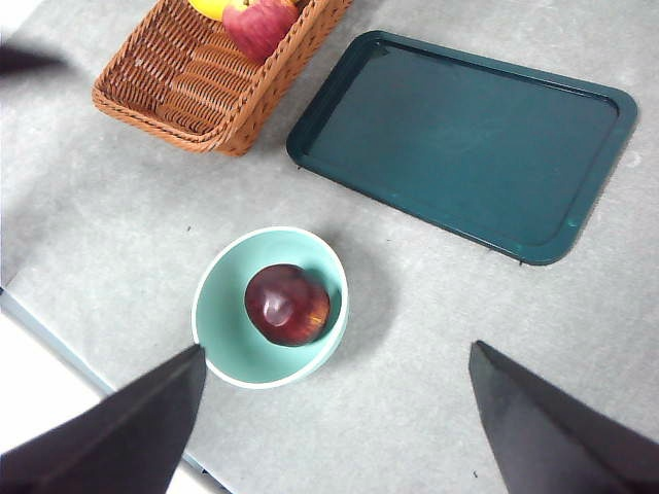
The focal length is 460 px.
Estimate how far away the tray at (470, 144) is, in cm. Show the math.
Physical span ≈ 27.0 cm
Edge pixels: (330, 73), (602, 190)
Span in the image = √((602 − 330)² + (190 − 73)²) = 296 px
Depth = focal length × physical span / span in the image = 460 × 27.0 / 296 = 42.0 cm
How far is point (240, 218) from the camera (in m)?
0.440
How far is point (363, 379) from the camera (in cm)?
35.0
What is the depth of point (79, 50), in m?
0.618
